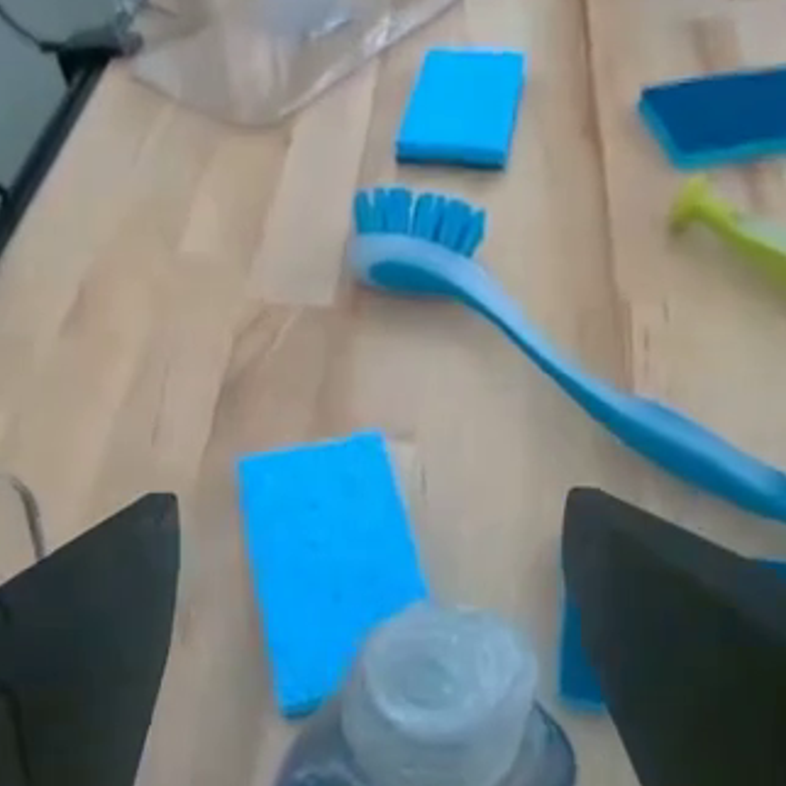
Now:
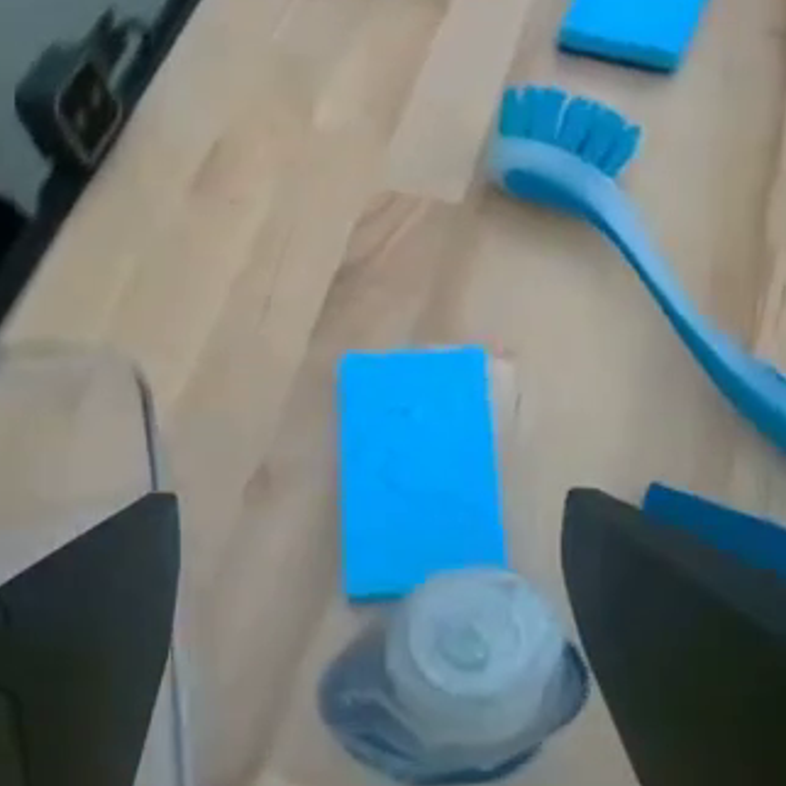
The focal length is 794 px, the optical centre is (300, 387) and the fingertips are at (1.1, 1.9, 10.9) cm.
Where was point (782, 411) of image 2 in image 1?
[674, 439]
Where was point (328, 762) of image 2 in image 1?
out of view
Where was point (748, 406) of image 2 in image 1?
[641, 442]
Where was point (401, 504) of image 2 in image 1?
[323, 597]
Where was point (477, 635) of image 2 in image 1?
[442, 669]
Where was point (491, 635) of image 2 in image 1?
[459, 667]
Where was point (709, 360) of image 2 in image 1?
[594, 405]
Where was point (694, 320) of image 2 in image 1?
[573, 373]
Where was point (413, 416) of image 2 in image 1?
[322, 507]
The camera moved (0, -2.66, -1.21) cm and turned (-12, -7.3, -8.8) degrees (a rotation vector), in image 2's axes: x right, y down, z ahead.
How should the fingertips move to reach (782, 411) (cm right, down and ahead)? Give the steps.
In image 1: (674, 439)
Lens distortion: small
Corrected for the turn = (674, 439) rotated by (12, 7.3, 8.8) degrees = (806, 339)
Parallax in y = 339 − 411 = -72 px
Pixels from centre = 339 − 387 = -48 px
Depth = (focal length × move down − pixels from centre × move ahead) / parallax = (794 × (-2.66) − (-48) × (-1.21)) / (-72) = (-2112.04 − 58.08) / (-72) = -2170.12 / (-72) = 30.1 cm
Right of the camera ≈ 18.5 cm
Down from the camera ≈ 0.9 cm
Offset = (right, down, depth) − fingertips = (18.5, 0.9, 30.1) − (1.1, 1.9, 10.9) = (17.4, -1.0, 19.2) cm
If I closed now, would that point be between the fingertips? no
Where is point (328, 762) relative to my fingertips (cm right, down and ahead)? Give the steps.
In image 1: out of view, so can't triangulate
Depth ≈ 28.5 cm
Right of the camera = (x − centre x) × depth / focal length = (328 − 300) × 28.5 / 794 = 1.0 cm
Down from the camera = (y − centre y) × depth / focal length = (762 − 387) × 28.5 / 794 = 13.5 cm
Offset = (right, down, depth) − fingertips = (1.0, 13.5, 28.5) − (1.1, 1.9, 10.9) = (-0.1, 11.6, 17.6) cm
If I closed now, would that point be between the fingertips? no
